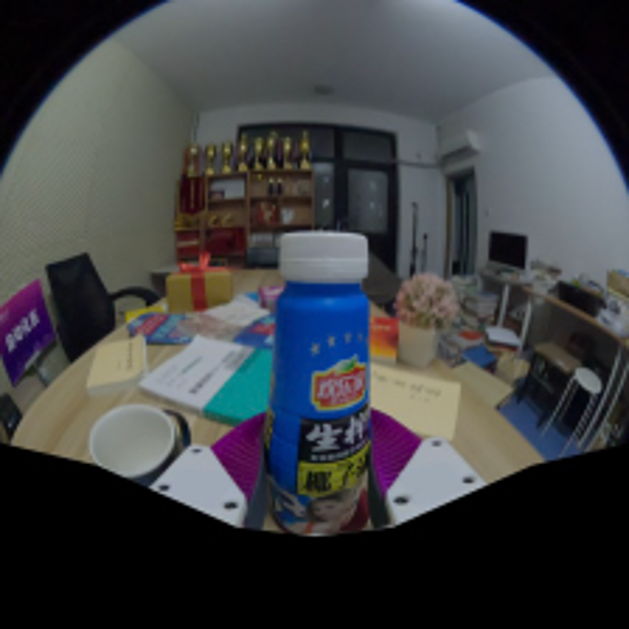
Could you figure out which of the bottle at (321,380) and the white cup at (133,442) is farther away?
The white cup is further.
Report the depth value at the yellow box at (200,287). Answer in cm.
The yellow box at (200,287) sits about 67.5 centimetres away.
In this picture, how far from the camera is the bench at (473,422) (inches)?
Looks like 10.0 inches.
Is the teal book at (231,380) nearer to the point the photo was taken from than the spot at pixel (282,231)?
Yep.
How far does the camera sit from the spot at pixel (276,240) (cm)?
It's about 313.3 centimetres away.
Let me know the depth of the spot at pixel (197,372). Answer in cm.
Looks like 36.7 centimetres.
